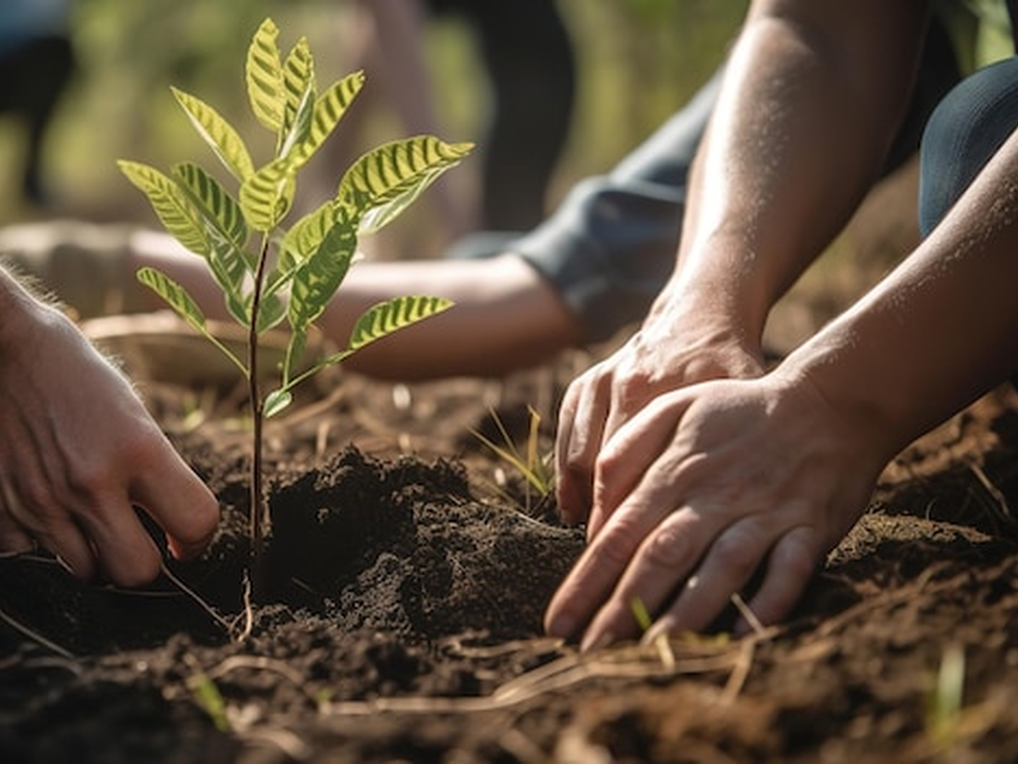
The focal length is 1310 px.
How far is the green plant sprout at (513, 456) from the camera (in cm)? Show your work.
Edges: (489, 410), (551, 498)
Physical span ≈ 14.4 cm
Apparent span = √((551 - 489)² + (498 - 410)²) = 108 px
Distance from the camera = focal length · physical span / apparent span = 1310 · 14.4 / 108 = 174.7 cm
